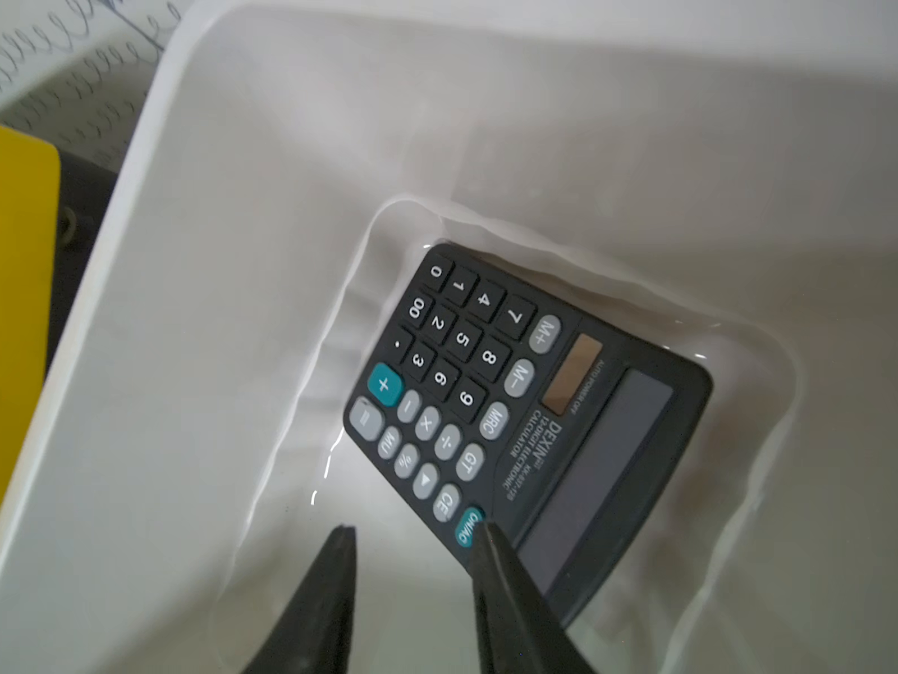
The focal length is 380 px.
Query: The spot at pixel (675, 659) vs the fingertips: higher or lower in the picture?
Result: lower
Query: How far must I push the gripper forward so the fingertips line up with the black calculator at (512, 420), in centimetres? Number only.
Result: 6.3
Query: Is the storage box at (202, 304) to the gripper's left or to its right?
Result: left
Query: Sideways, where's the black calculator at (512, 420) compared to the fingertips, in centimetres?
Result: right by 4.2
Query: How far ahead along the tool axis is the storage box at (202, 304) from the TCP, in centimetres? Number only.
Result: 6.1
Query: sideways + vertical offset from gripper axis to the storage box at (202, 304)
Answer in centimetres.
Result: left by 7.5, then up by 3.5
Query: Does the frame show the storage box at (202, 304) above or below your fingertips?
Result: above
